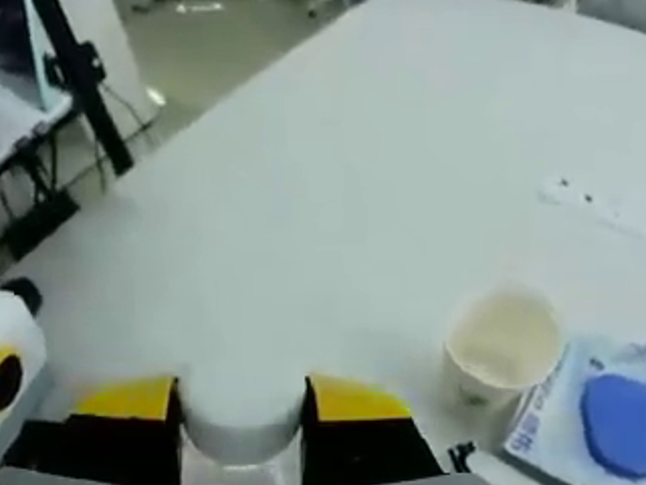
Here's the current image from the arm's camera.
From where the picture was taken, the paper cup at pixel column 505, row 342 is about 24.5 centimeters away.
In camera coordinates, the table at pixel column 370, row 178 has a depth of 44.9 centimeters.
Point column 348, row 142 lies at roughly 49.6 centimeters from the camera.
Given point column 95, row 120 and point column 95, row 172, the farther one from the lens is point column 95, row 172.
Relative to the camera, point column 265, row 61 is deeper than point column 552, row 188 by 193.3 centimeters.
